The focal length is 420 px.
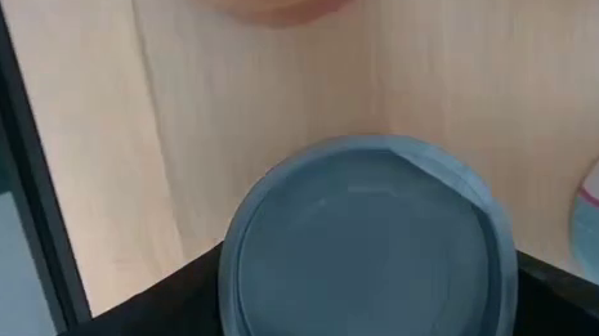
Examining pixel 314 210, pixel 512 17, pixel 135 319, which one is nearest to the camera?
pixel 135 319

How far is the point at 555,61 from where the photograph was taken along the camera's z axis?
0.468 ft

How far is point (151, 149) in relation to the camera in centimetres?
17.1

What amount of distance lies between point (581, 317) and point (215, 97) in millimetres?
135

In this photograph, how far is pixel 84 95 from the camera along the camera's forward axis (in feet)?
0.557

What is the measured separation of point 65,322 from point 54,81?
0.101m

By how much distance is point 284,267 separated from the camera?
0.090 metres

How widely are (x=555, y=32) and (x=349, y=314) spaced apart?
0.122 metres

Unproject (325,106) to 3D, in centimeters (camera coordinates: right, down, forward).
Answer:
(1.0, -2.3, 15.5)

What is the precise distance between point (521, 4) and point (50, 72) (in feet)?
0.575

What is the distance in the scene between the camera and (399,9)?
146mm

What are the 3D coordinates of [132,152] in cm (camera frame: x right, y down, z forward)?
(-6.7, -0.6, 17.3)

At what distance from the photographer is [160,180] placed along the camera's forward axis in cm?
17.3

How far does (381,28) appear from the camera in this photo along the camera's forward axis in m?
0.148

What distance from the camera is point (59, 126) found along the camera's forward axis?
0.173 m

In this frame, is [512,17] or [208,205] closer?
[512,17]

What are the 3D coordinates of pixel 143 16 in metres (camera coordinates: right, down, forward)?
(-0.058, -0.056, 0.161)

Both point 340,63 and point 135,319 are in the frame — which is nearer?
point 135,319

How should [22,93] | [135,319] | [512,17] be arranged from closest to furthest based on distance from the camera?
[135,319] → [512,17] → [22,93]

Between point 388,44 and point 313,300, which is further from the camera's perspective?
point 388,44

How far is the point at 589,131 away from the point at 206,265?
14.0cm

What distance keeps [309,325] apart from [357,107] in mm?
88

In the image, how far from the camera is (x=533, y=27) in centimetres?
14.2
